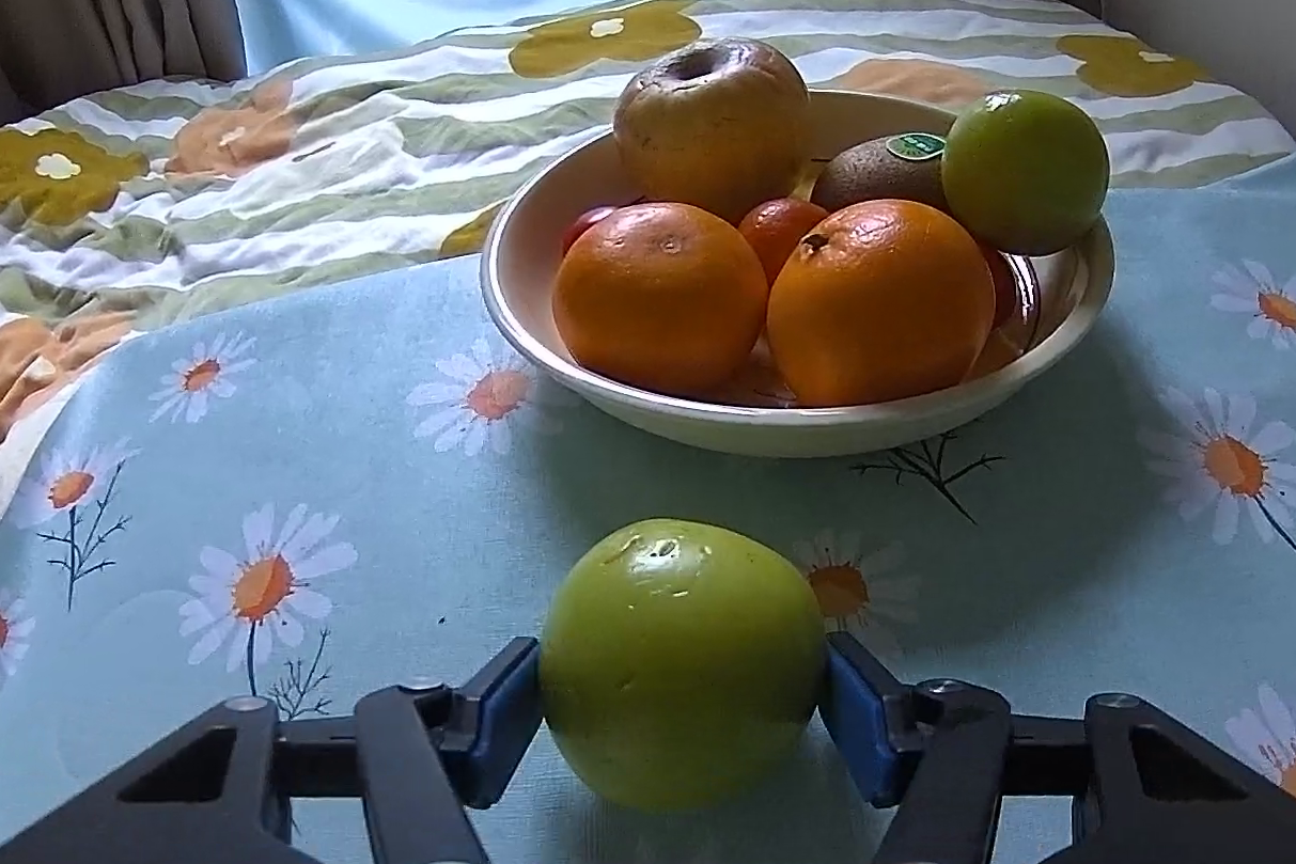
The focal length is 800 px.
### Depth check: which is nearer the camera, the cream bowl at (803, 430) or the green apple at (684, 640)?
The green apple.

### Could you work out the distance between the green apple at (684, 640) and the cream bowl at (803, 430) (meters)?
0.071 meters.

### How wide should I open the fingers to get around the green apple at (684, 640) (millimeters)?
48 millimeters.

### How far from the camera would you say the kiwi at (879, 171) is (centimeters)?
23.8 centimeters.

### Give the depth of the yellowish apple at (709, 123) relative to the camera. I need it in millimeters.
240 millimeters.

